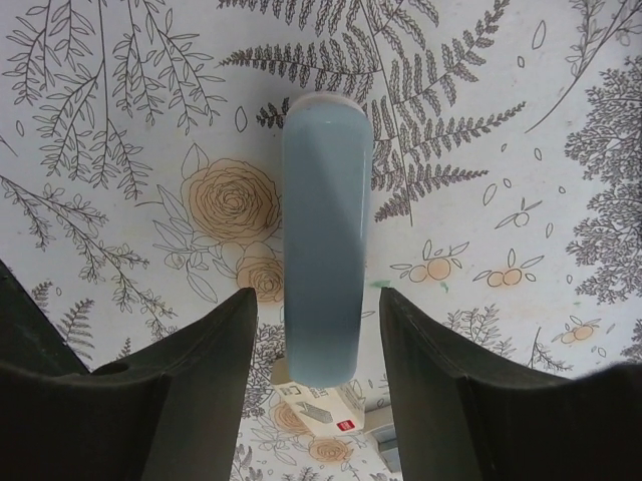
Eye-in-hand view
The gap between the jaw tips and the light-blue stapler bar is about two centimetres.
